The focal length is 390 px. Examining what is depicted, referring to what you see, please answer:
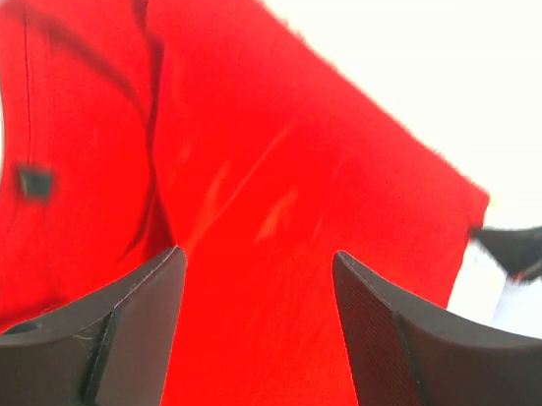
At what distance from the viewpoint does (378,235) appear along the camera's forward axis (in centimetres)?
42.6

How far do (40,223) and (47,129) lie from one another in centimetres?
4.9

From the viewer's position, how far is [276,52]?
0.278 meters

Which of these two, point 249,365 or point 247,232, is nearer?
point 247,232

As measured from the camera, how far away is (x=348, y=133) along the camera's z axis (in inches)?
13.93

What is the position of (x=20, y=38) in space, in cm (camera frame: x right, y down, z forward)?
(-11.7, -7.6, 17.5)

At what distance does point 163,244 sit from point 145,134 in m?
0.070

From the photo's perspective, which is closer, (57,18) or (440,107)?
(57,18)

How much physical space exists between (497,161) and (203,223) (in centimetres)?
56.2

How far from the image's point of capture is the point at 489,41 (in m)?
0.524

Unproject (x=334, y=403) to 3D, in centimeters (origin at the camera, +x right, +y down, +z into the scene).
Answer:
(7.4, 23.3, 44.3)

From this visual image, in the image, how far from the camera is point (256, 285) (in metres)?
0.315

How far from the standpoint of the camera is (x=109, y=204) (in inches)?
8.57

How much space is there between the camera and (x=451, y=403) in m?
0.058

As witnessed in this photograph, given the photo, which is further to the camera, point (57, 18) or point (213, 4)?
point (213, 4)

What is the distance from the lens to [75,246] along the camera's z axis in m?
0.210

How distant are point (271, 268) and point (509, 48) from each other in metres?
0.511

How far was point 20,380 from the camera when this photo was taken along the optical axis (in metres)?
0.049

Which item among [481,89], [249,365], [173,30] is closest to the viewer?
[173,30]

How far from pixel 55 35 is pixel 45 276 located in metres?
0.123

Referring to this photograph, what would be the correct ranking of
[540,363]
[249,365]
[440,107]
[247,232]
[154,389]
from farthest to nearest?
[440,107] → [249,365] → [247,232] → [154,389] → [540,363]

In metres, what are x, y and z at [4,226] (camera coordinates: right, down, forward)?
(-0.132, 0.012, 0.185)

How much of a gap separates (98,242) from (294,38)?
0.650ft
